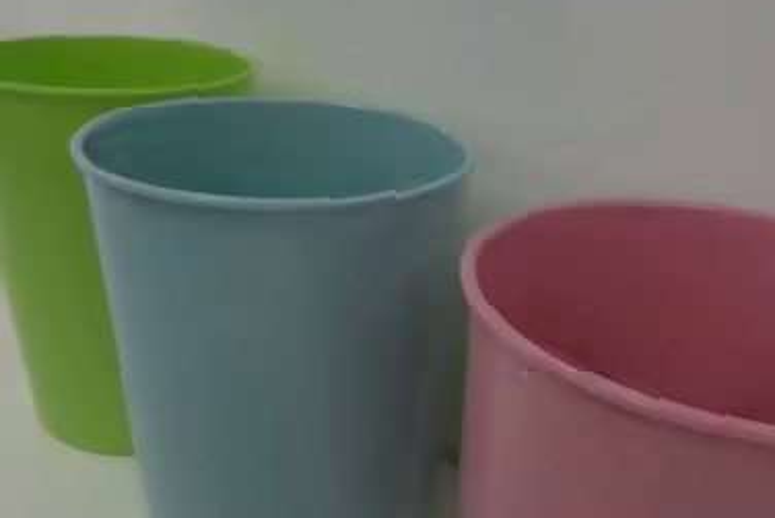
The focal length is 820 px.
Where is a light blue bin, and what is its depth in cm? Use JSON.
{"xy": [283, 327], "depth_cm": 30.5}
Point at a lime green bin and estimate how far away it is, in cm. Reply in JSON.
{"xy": [46, 236], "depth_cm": 42.7}
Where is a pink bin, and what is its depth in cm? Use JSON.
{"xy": [650, 450], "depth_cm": 19.0}
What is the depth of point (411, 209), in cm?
30.2
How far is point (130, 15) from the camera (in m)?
0.586
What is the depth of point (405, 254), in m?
0.312
